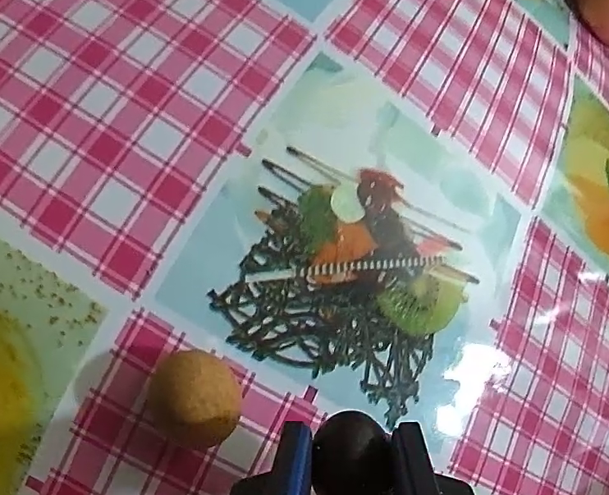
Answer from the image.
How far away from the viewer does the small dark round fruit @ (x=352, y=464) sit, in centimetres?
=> 11.0 cm
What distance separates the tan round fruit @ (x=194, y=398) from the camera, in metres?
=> 0.124 m
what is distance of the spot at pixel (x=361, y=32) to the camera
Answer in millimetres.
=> 203 mm
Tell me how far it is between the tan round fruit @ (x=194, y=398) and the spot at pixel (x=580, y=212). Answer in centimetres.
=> 21.1 cm
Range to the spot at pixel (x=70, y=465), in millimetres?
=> 124 mm
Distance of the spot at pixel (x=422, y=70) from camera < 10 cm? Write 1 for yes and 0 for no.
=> 0
